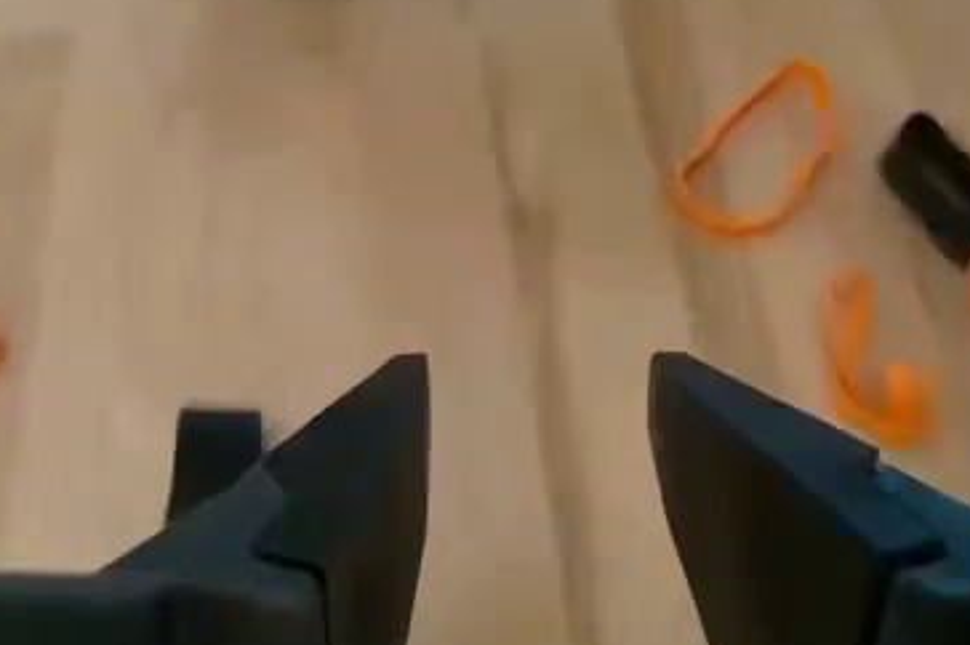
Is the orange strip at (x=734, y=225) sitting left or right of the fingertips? Right, that's it.
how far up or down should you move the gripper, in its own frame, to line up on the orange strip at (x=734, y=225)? The gripper should go 0.026 m down.
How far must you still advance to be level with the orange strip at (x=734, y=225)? About 0.155 m, forward only.
